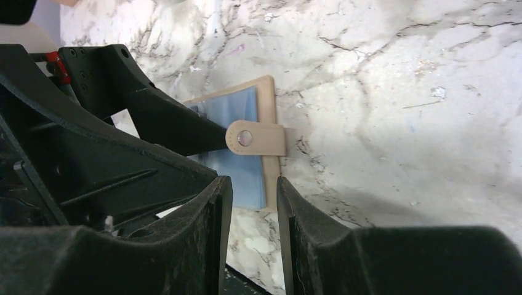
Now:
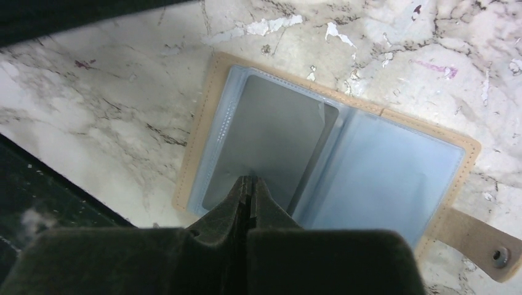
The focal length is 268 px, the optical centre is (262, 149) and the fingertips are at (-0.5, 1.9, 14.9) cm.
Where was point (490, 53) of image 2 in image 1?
[253, 22]
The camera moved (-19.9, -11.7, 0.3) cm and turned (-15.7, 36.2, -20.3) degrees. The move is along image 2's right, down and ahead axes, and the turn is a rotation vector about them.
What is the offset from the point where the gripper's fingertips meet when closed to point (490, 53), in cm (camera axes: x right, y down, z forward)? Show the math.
In image 1: (253, 22)
Lens distortion: small
Without the rotation = (253, 22) rotated by (15.7, -36.2, 20.3) degrees = (122, -159)
Parallax in x = 122 - 490 = -368 px
Pixels from centre = 122 - 262 = -140 px
Depth = (focal length · move right - pixels from centre · move ahead) / parallax = (268 · (-19.9) - (-140) · 0.3) / (-368) = (-5333.2 - (-42)) / (-368) = -5291.2 / (-368) = 14.4 cm
Right of the camera ≈ 12.4 cm
Down from the camera ≈ -5.2 cm
Offset = (right, down, depth) - fingertips = (12.4, -5.2, 14.4) - (-0.5, 1.9, 14.9) = (12.9, -7.1, -0.5) cm
Between the fingers? no
